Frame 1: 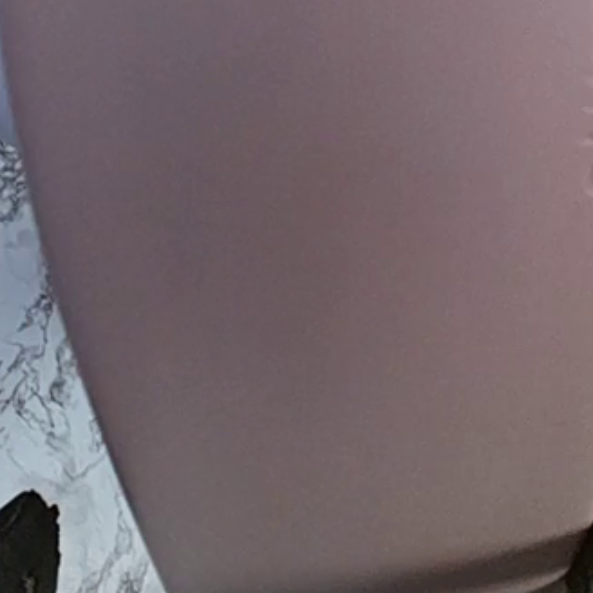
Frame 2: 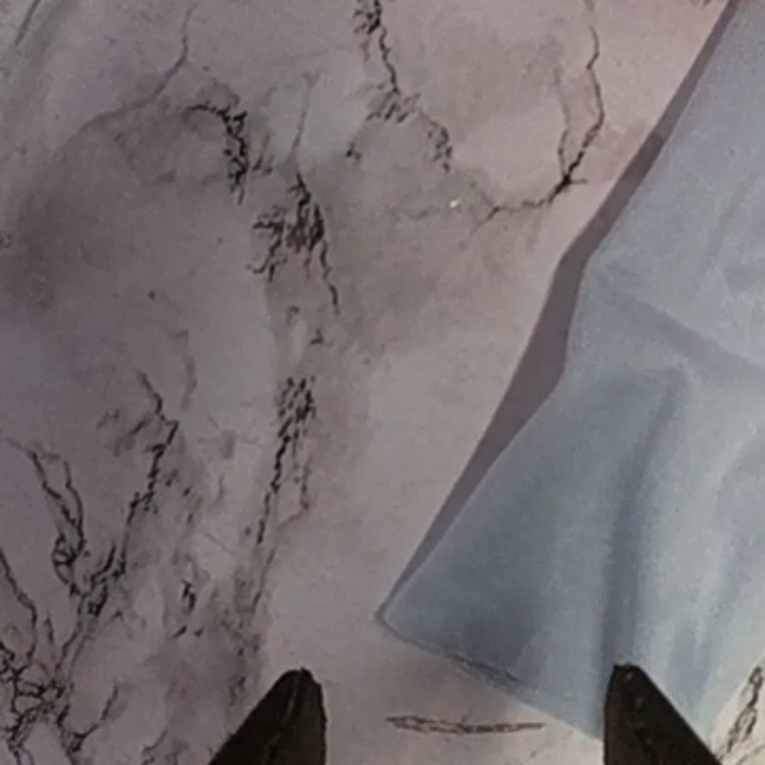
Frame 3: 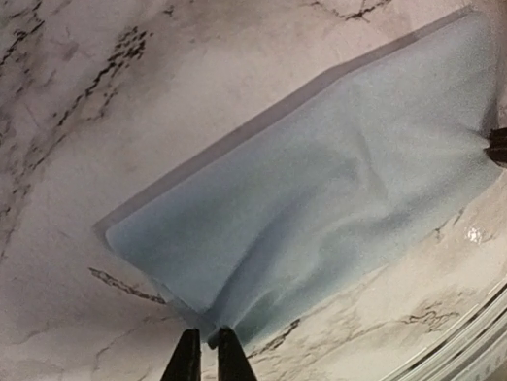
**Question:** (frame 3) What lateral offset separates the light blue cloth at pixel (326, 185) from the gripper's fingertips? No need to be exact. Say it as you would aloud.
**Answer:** Right by three centimetres

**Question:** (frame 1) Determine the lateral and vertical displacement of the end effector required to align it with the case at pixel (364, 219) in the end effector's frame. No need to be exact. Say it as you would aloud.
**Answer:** Right by zero centimetres; up by six centimetres

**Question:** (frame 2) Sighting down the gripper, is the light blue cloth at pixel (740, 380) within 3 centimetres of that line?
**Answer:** No

